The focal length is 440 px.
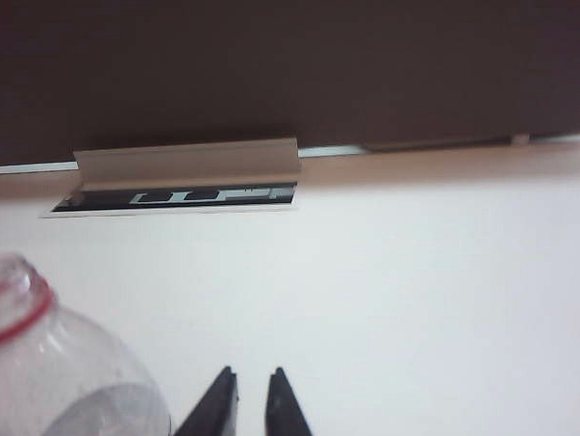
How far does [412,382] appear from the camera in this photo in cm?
33.7

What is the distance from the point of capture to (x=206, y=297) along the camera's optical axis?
1.489 ft

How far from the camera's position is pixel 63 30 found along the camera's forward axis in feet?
1.967

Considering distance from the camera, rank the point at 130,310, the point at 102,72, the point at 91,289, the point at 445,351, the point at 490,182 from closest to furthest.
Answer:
the point at 445,351
the point at 130,310
the point at 91,289
the point at 490,182
the point at 102,72

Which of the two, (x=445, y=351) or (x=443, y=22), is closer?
(x=445, y=351)

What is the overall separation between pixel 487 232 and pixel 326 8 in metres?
0.329

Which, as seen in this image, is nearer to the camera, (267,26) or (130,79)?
(267,26)

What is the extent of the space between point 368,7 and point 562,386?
17.71 inches

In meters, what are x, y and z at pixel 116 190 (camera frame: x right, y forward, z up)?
(-0.275, 0.699, 0.044)

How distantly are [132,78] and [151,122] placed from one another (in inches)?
2.75

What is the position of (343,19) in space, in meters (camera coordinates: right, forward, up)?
(0.068, 0.548, 0.248)

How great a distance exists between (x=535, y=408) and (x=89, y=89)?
2.182ft

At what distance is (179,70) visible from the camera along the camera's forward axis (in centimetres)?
61.6

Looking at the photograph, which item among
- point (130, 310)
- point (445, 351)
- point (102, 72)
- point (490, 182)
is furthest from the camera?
point (102, 72)

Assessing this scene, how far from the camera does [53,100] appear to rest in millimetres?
670

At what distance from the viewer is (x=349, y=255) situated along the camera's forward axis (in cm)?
47.6

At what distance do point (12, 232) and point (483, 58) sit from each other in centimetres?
68.4

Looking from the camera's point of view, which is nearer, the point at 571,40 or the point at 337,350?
the point at 337,350

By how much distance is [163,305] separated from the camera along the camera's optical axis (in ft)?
1.494

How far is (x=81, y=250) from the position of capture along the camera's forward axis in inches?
22.32

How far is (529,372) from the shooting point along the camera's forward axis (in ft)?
1.078

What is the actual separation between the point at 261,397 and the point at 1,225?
0.525 metres

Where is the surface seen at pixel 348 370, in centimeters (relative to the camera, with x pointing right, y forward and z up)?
(4.7, 35.5, -12.3)
